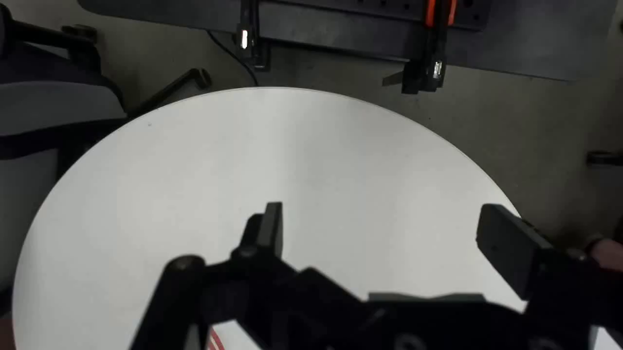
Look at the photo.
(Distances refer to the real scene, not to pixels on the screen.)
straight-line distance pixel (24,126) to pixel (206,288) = 637mm
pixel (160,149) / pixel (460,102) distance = 1164mm
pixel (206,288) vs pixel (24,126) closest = pixel (206,288)
